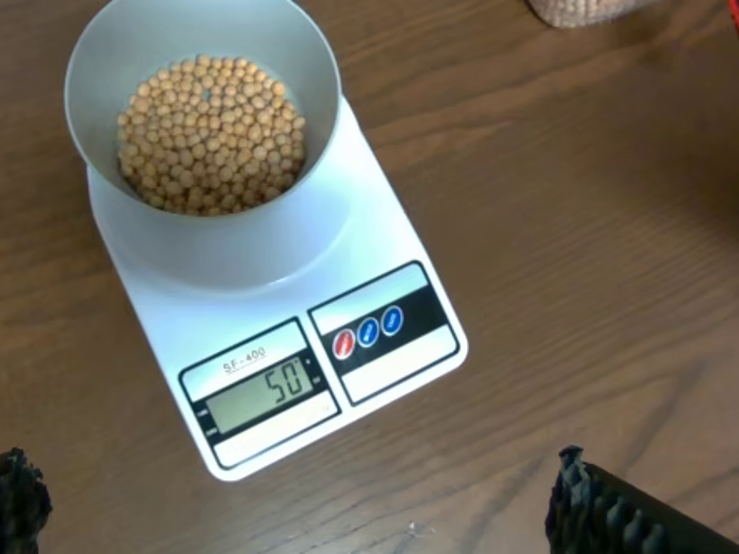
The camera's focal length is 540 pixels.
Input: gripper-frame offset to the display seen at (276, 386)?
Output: Left: 1.2 cm / down: 9.0 cm / forward: 16.0 cm
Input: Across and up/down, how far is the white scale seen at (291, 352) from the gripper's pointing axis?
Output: Left: 0.5 cm / down: 7.5 cm
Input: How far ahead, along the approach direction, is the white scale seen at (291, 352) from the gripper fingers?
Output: ~17.0 cm
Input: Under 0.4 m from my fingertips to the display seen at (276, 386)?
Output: Yes
